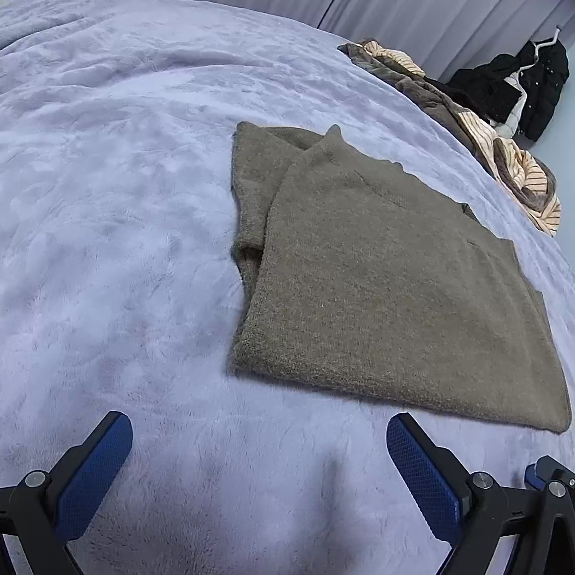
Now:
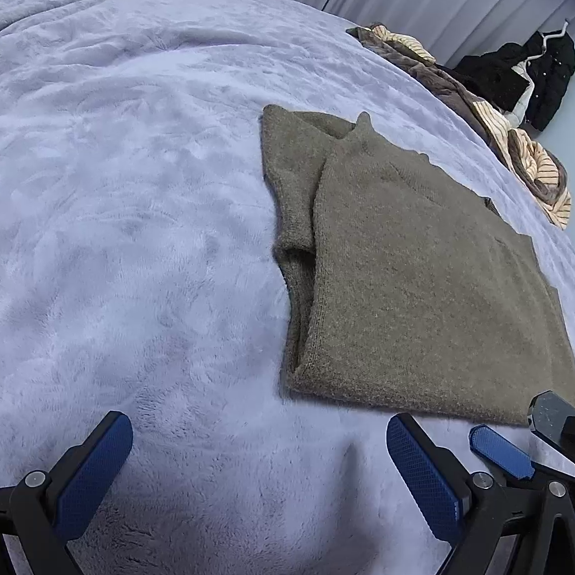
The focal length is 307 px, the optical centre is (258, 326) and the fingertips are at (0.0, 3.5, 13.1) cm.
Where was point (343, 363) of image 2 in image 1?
[279, 343]
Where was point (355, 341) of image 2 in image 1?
[296, 326]
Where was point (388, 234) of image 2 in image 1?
[342, 235]
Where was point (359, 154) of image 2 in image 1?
[324, 164]
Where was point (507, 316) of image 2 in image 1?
[473, 313]
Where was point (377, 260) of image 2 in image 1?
[328, 257]
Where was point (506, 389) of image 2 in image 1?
[470, 382]
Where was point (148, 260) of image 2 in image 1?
[119, 257]
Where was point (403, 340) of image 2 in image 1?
[350, 329]
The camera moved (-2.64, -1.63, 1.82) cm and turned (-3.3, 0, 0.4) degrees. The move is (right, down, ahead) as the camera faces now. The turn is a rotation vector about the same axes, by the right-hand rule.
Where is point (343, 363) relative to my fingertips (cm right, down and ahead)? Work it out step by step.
In image 1: (279, 343)
Lens distortion: small
Corrected for the turn = (279, 343) rotated by (3.3, 0, -0.4) degrees = (279, 325)
Shift in x = 279 - 343 = -64 px
Pixels from centre = 279 - 258 = 21 px
Depth = (focal length · move right - pixels from centre · move ahead) / shift = (307 · (-2.64) - 21 · 1.82) / (-64) = (-810.48 - 38.22) / (-64) = -848.7 / (-64) = 13.3 cm
Right of the camera = (x - centre x) · depth / focal length = (343 - 258) · 13.3 / 307 = 3.7 cm
Down from the camera = (y - centre y) · depth / focal length = (363 - 326) · 13.3 / 307 = 1.6 cm
From the fingertips = (right, down, depth) - fingertips = (3.7, 1.6, 13.3) - (0.0, 3.5, 13.1) = (3.7, -1.9, 0.2) cm
If I closed now, would that point be between the fingertips? maybe
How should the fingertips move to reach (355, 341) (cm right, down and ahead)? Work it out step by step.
In image 1: (296, 326)
Lens distortion: small
Corrected for the turn = (296, 326) rotated by (3.3, 0, -0.4) degrees = (296, 308)
Shift in x = 296 - 355 = -59 px
Pixels from centre = 296 - 258 = 38 px
Depth = (focal length · move right - pixels from centre · move ahead) / shift = (307 · (-2.64) - 38 · 1.82) / (-59) = (-810.48 - 69.16) / (-59) = -879.64 / (-59) = 14.9 cm
Right of the camera ≈ 4.9 cm
Down from the camera ≈ 0.8 cm
From the fingertips = (right, down, depth) - fingertips = (4.9, 0.8, 14.9) - (0.0, 3.5, 13.1) = (4.9, -2.7, 1.8) cm
If I closed now, would that point be between the fingertips? no
